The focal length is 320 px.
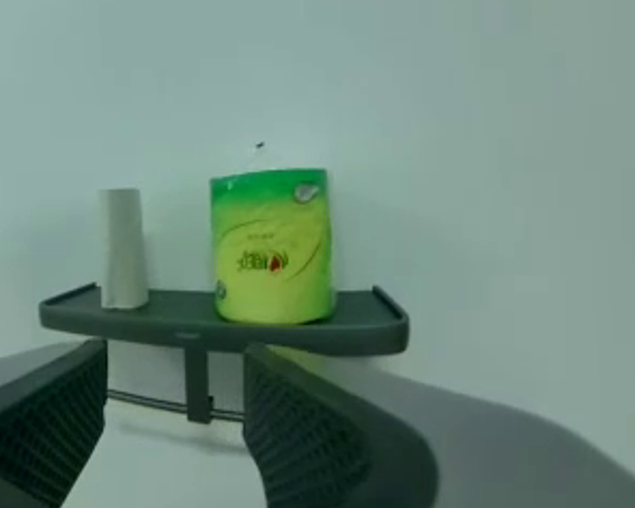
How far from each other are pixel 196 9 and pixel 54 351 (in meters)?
0.344

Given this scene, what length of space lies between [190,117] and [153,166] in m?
0.064

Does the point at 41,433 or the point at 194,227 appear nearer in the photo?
the point at 41,433

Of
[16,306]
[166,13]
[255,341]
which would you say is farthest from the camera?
[16,306]

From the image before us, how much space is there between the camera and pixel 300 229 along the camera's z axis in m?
0.220

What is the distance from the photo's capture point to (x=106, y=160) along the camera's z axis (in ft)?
0.926

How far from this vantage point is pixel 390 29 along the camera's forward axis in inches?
10.98

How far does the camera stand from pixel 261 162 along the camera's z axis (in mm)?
291

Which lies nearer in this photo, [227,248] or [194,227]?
[227,248]

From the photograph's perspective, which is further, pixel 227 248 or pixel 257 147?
pixel 257 147

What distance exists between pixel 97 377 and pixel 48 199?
0.321 metres

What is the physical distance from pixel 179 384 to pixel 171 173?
222 mm

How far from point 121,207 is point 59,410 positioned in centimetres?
19.8

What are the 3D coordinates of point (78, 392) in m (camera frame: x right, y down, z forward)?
(-0.067, 0.048, 0.081)

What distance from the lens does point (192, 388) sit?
23.7 cm

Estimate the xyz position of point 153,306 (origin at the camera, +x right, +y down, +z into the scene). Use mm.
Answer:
(-126, 48, 244)

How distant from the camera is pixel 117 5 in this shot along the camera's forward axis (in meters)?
0.254

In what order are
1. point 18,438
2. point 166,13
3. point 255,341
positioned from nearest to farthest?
1. point 18,438
2. point 255,341
3. point 166,13

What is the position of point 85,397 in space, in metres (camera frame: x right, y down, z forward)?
(-0.068, 0.051, 0.085)

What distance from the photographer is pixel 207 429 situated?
0.328 meters

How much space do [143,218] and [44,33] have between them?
304 millimetres

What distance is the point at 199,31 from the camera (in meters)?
0.268

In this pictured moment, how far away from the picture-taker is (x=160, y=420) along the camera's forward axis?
0.327 m
